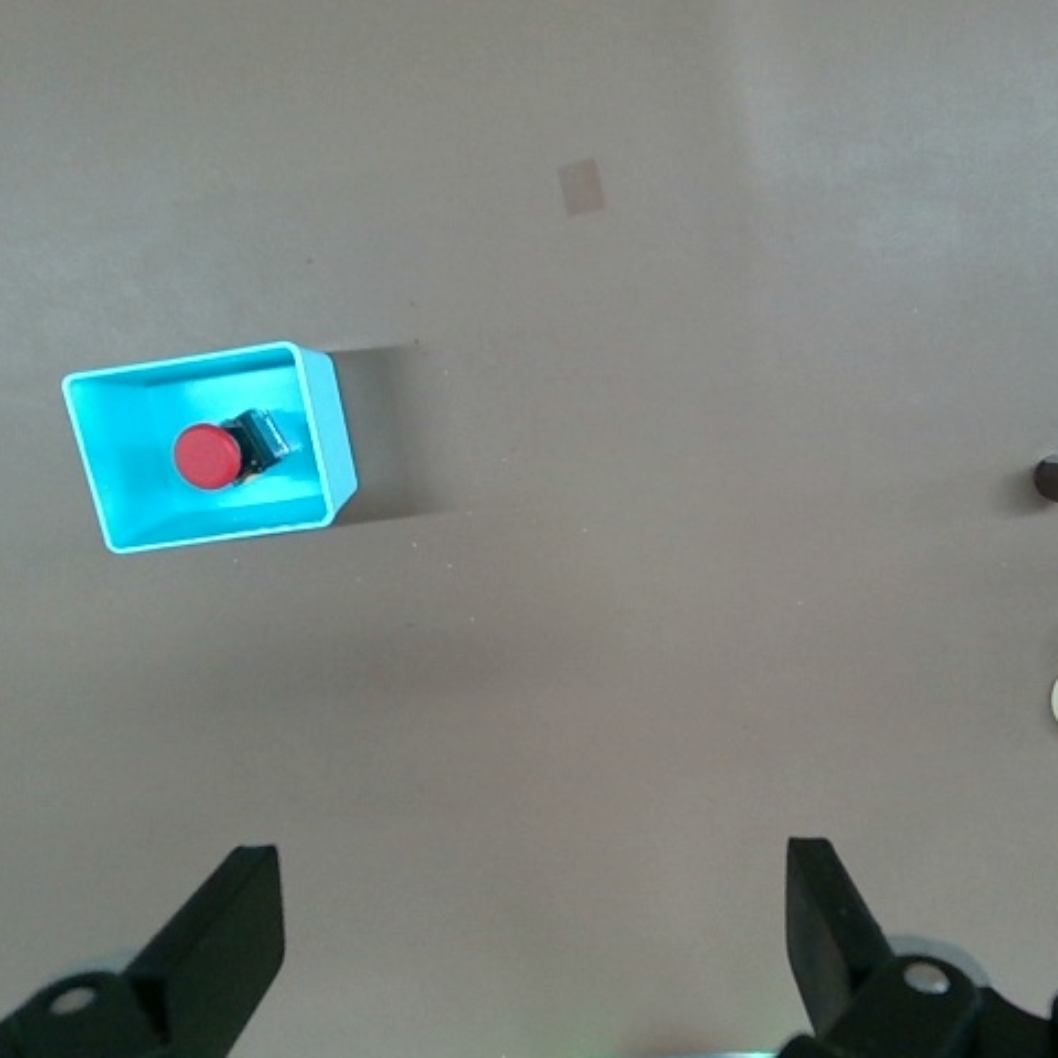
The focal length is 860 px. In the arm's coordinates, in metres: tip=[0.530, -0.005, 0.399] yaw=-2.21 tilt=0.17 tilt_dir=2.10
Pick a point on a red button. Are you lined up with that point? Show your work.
Red button: pixel (206, 450)
Going straight down, the gripper lands at: (618, 481)
Offset right in the image ≈ -0.233 m
Offset up in the image ≈ 0.034 m
Image right, in the arm's axes = (cos(yaw), sin(yaw)) = (cos(-2.21), sin(-2.21)) = (-0.597, -0.803)
Image up, in the arm's axes = (-sin(yaw), cos(yaw)) = (0.803, -0.597)
Move = offset right × image right + offset up × image up = -0.233 × (-0.597, -0.803) + 0.034 × (0.803, -0.597) = (0.166, 0.167) m
Target = tip + move = (0.530, -0.005) + (0.166, 0.167) = (0.696, 0.162) m
Length of the move = √(0.166² + 0.167²) = 0.235 m
Lined up (within 0.02 m)? 0.235 ≥ 0.02, so no
